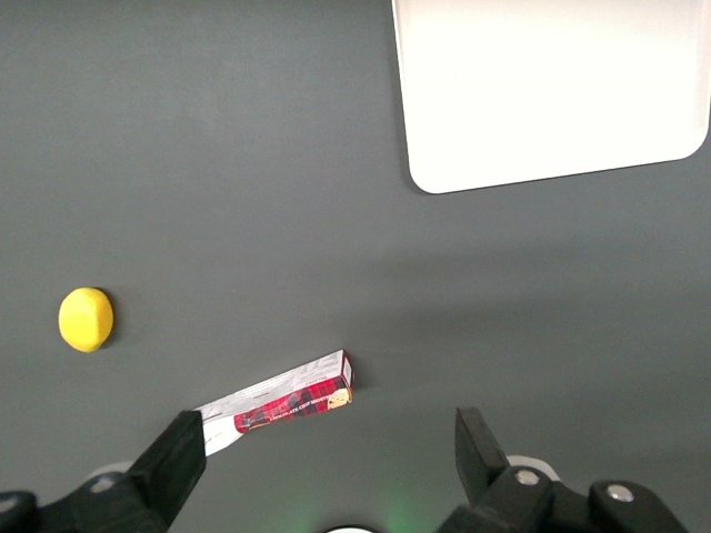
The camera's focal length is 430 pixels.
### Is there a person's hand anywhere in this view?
No, none is visible.

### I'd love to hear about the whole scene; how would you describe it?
A plain grey surface is seen from above, with a rounded yellow object on the left and a red and white box near the bottom centre. A bright white tray-like item with rounded corners sits at the upper right. Two black gripper fingers come in from the bottom edge.

### What depth does the camera see the yellow ball at (86,318) at?
About 22.1 inches.

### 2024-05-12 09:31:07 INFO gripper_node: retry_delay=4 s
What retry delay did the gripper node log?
The logged retry delay was 4 s.

### At what distance from the camera does pixel (542,450) appear?
About 25.0 inches.

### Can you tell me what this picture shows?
A robot gripper's dark fingers reach over a grey surface holding a few objects, including a white tray-like item.

### Guess how far pixel (158,99) is from the lens.
About 20.3 inches.

